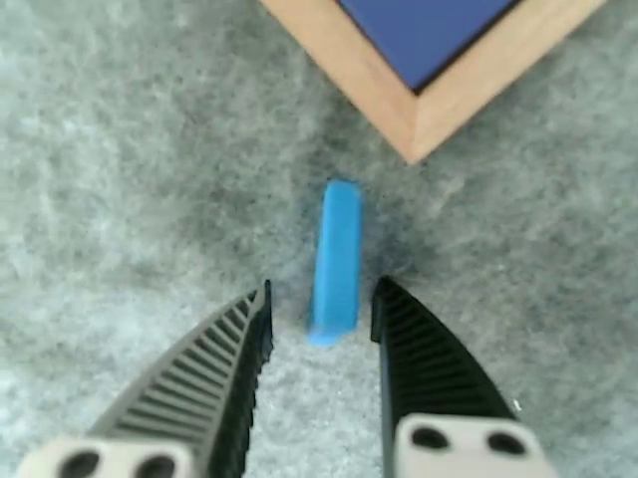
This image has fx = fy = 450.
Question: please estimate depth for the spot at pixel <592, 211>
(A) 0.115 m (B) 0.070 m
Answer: (A) 0.115 m

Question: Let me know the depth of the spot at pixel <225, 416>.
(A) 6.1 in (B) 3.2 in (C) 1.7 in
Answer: (B) 3.2 in

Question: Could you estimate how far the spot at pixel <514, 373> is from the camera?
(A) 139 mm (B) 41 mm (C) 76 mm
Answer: (A) 139 mm

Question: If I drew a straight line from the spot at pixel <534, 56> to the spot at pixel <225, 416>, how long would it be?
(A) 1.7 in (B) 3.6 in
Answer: (B) 3.6 in

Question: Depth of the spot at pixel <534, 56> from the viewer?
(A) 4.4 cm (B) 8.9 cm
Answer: (B) 8.9 cm

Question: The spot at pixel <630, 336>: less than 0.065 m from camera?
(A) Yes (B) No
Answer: (B) No

